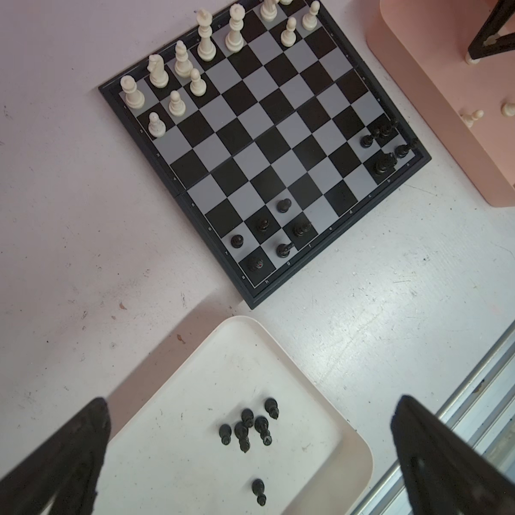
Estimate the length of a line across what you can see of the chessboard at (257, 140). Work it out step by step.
True span ≈ 24.6 cm
Edges: (175, 198), (366, 65)
Span in the image = √((366 - 175)² + (198 - 65)²) = 233 px
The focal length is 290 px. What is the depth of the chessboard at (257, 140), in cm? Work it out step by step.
Distance from the camera = focal length × true span / span in the image = 290 × 24.6 / 233 = 30.6 cm
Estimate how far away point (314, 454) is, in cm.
28.7
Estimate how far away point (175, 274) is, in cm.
29.1
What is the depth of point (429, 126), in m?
0.341
